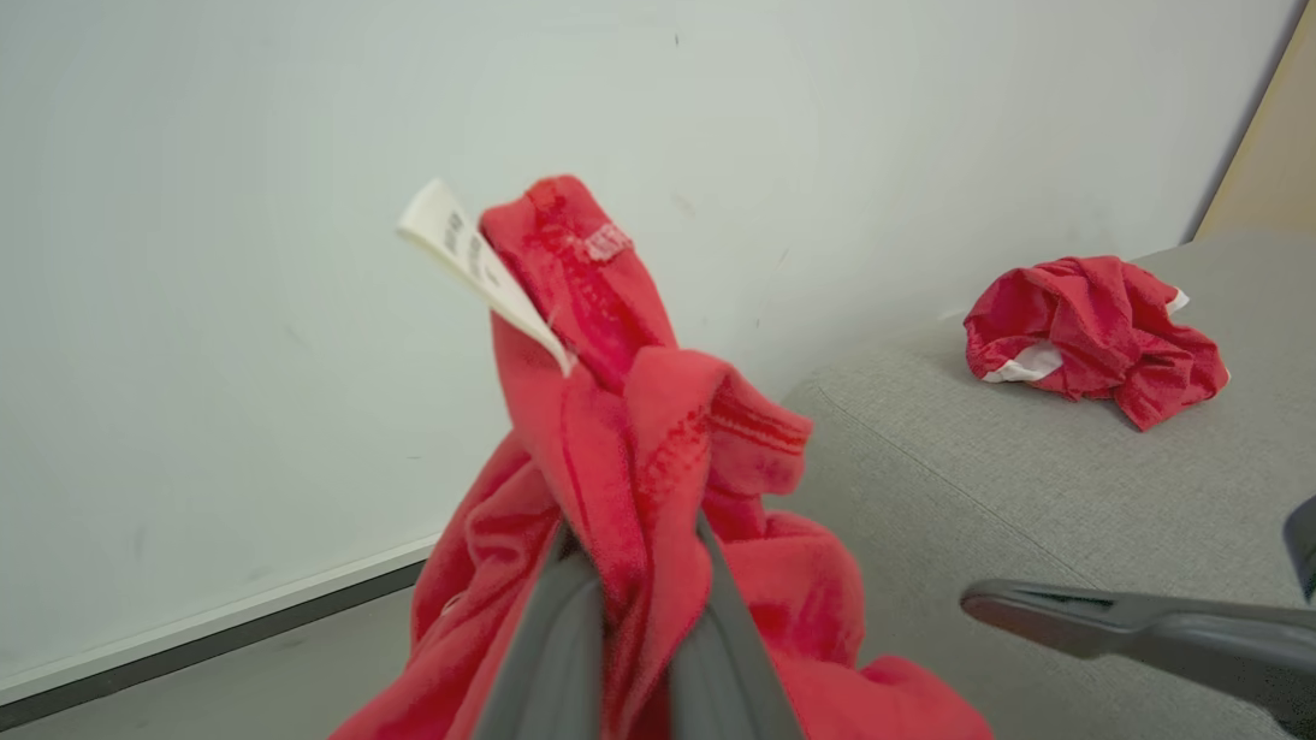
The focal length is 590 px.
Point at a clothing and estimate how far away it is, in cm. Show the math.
Position in the image: (1076, 333)
Endpoints: (1082, 396), (1124, 261)
Apparent span = sqrt((1124 - 1082)^2 + (396 - 261)^2) = 141 px
Physical span: about 10.9 cm
Depth = focal length * physical span / apparent span = 590 * 10.9 / 141 = 45.6 cm
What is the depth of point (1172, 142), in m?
1.090
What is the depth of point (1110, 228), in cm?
114.4
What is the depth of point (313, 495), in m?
0.654
